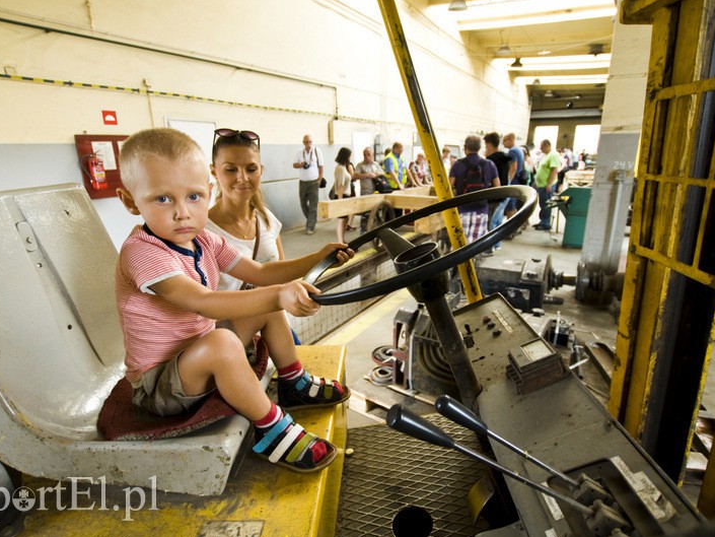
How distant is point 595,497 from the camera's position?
2.58 feet

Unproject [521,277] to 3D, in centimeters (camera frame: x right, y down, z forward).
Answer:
(140, 8, 326)

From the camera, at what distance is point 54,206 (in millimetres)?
1322

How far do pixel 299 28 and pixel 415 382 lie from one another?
245 inches

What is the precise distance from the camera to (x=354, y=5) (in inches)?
294

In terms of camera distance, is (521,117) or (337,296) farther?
(521,117)

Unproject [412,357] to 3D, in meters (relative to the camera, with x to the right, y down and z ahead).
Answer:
(0.31, 0.50, 2.17)

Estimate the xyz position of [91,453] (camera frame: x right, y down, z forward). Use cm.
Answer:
(-70, 49, 104)

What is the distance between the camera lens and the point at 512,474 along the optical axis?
2.35 ft

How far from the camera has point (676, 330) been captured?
124cm

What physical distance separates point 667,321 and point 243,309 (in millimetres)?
1338

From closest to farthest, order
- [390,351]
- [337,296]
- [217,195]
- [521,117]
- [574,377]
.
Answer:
[337,296], [574,377], [217,195], [390,351], [521,117]

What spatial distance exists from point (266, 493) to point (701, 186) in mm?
1456

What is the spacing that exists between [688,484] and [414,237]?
3947mm

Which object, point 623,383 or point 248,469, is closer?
point 248,469

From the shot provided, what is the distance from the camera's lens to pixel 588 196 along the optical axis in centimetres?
572

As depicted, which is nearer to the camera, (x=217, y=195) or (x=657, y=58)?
(x=657, y=58)

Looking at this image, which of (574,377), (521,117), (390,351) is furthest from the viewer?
(521,117)

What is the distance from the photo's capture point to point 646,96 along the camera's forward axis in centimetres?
126

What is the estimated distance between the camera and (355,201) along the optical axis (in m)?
4.13

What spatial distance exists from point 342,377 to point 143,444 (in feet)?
2.73

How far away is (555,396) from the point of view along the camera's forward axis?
3.68 feet

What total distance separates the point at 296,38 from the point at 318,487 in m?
6.84
